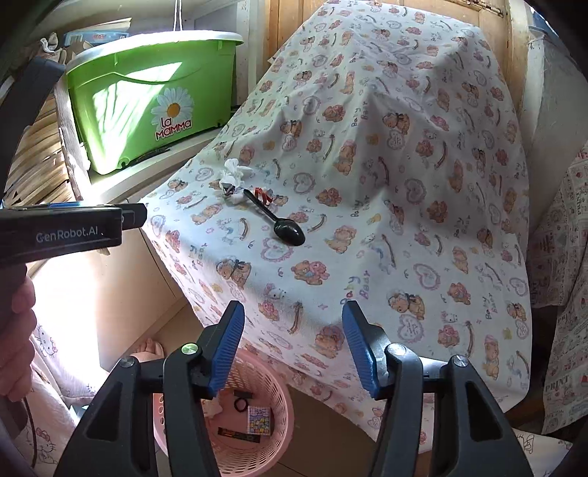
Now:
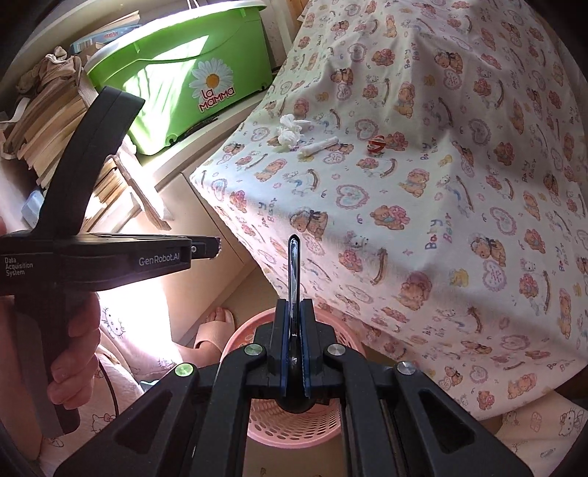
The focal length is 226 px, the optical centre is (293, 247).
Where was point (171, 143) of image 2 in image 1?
[123, 166]
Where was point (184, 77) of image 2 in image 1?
[148, 102]
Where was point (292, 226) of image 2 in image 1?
[218, 272]
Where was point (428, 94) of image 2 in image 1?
[369, 153]
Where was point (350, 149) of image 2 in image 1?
[284, 201]
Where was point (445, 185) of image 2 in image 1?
[369, 243]
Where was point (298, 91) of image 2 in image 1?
[248, 136]
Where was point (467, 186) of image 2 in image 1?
[393, 244]
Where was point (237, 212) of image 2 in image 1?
[171, 250]
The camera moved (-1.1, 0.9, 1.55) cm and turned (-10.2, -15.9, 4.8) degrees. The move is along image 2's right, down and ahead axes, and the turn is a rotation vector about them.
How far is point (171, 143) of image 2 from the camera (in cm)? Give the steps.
In image 1: (123, 166)
Lens distortion: too large to triangulate
Estimated depth ≈ 39.2 cm
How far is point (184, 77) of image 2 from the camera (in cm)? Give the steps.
In image 1: (148, 102)
Lens distortion: too large to triangulate
Estimated depth ≈ 31.8 cm
